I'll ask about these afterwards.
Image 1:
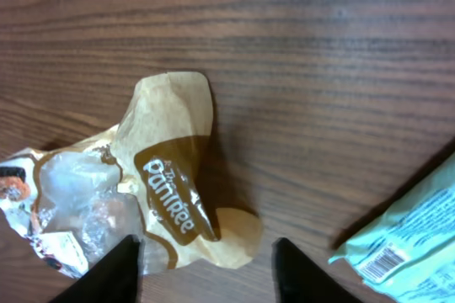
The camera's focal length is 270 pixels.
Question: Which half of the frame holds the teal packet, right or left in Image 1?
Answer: Right.

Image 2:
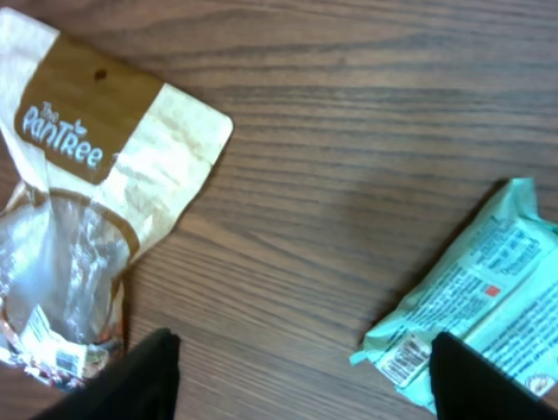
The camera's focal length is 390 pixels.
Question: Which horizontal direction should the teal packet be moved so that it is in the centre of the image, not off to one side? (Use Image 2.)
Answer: Left.

